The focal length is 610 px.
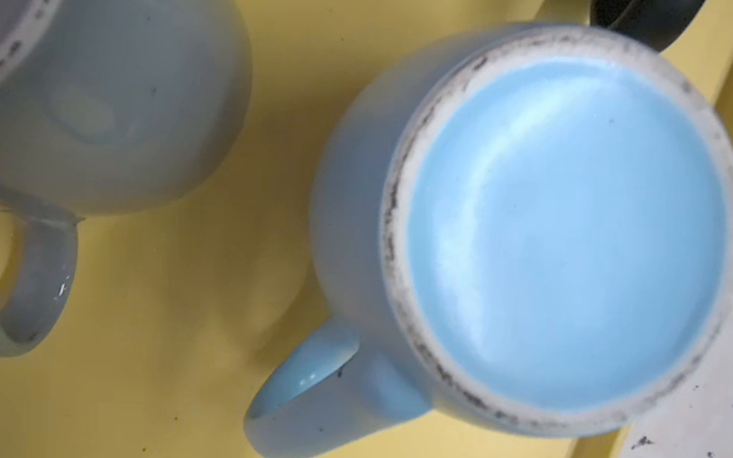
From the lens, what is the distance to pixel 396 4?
19.0 cm

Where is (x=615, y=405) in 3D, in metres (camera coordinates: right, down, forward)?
(0.039, 0.026, 0.093)

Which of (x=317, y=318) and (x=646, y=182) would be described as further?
(x=317, y=318)

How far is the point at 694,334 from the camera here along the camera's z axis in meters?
0.094

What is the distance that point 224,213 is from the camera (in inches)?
7.38

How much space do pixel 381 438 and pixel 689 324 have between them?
0.121 metres

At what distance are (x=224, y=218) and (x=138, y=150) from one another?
0.222 feet

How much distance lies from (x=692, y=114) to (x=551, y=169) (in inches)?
0.90

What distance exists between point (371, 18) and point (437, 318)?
125mm

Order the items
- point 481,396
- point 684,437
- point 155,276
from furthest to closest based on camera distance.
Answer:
point 684,437 > point 155,276 > point 481,396

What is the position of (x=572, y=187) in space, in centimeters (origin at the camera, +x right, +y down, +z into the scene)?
(3.2, -0.6, 9.2)

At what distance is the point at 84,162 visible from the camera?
0.113 m

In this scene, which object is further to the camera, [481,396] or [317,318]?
[317,318]

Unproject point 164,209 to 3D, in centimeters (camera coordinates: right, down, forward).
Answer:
(-6.1, -0.6, 18.6)

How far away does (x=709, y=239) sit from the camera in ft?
0.306

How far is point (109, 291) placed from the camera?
18.5cm

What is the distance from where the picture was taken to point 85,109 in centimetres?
9.9

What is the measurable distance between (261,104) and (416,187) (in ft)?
0.365

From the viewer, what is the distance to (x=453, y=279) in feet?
0.295

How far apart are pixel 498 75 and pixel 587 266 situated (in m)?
0.031

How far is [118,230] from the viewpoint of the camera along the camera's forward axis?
18.5cm

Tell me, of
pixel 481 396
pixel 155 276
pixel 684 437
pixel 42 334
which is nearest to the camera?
pixel 481 396
